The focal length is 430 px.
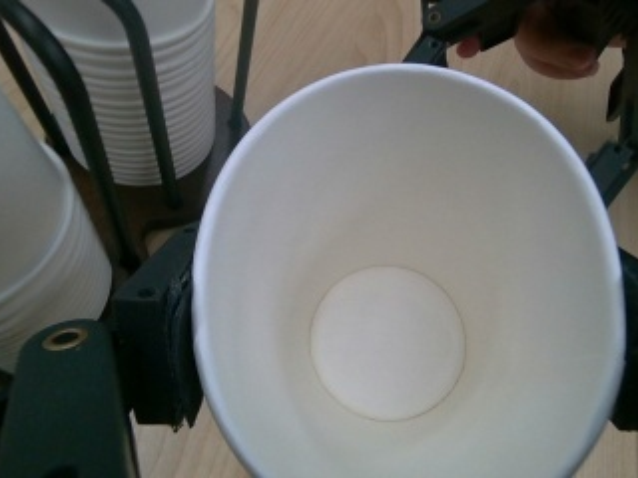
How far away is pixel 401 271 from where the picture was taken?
0.137 meters

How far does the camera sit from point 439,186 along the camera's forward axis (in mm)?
94

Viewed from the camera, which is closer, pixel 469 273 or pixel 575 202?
pixel 575 202

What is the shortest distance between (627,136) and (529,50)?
0.201ft

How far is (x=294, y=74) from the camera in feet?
0.998

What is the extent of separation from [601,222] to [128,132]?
183 mm

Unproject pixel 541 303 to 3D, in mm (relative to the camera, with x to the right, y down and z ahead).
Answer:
(43, 13, 82)

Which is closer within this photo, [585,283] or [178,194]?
[585,283]

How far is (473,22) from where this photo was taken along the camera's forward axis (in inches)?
6.72

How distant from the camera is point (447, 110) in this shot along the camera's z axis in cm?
7.8

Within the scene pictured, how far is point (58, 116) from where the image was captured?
0.651 feet

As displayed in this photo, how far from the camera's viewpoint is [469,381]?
0.348 ft

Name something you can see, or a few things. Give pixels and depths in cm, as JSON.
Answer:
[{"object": "cup", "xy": [411, 259], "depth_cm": 12.8}]

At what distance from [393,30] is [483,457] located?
13.86 inches

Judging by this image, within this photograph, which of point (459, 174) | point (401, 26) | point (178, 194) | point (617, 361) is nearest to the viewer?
point (617, 361)

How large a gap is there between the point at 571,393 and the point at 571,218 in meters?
0.029

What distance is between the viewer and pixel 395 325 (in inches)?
5.16

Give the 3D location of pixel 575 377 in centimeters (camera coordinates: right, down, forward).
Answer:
(4.3, 2.3, 7.0)
